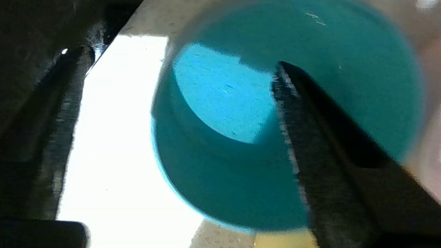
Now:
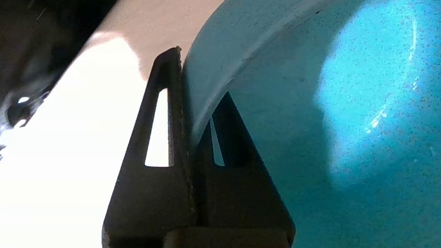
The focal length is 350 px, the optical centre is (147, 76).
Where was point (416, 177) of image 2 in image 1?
out of view
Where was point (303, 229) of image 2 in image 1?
out of view
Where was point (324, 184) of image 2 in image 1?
out of view
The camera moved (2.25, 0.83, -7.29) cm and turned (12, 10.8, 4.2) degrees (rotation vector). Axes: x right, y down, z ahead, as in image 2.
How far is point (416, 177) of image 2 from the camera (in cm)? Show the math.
Same point in image 1: out of view, so can't triangulate
Estimated depth ~ 14.7 cm
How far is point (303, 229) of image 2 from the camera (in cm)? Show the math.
Same point in image 1: out of view, so can't triangulate
Estimated depth ~ 15.4 cm
